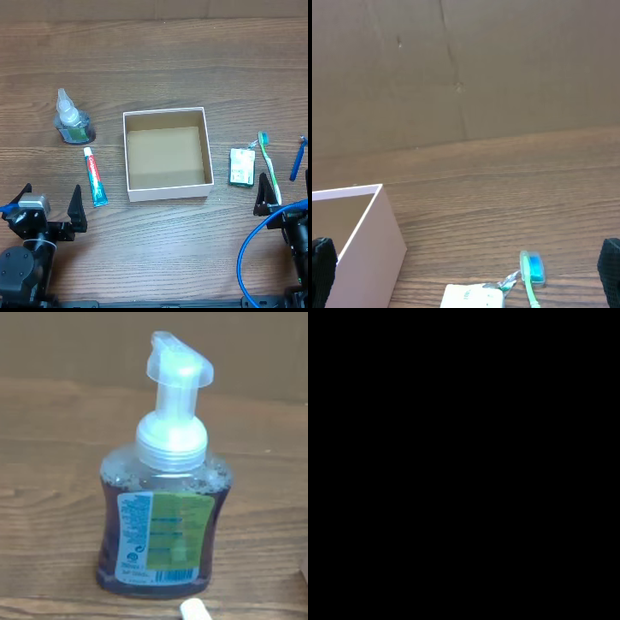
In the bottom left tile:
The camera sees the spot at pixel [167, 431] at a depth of 9.5 inches.
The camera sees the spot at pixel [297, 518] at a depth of 15.7 inches.
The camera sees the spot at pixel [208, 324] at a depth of 22.4 inches.
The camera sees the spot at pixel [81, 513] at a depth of 14.9 inches.
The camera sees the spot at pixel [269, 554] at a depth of 14.0 inches.
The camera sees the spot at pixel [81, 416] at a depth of 20.8 inches.
